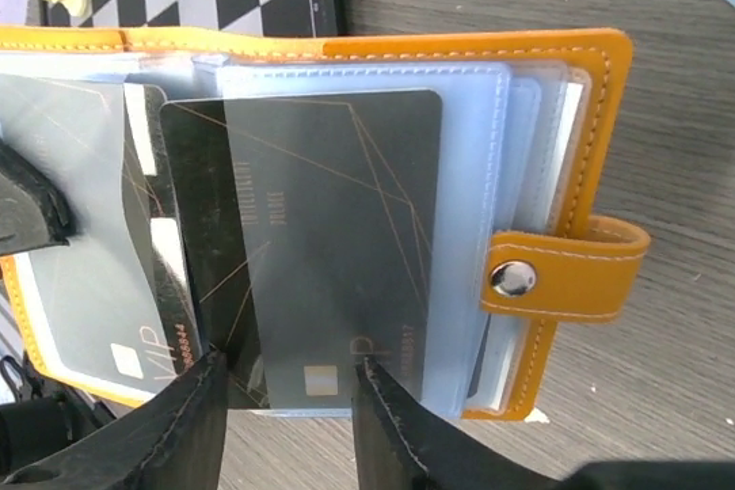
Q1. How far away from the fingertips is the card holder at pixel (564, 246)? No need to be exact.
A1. About 7 centimetres from the card holder at pixel (564, 246).

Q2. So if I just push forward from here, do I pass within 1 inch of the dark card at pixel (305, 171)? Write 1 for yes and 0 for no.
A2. 0

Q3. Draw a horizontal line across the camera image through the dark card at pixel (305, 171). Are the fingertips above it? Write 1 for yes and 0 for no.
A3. 0.

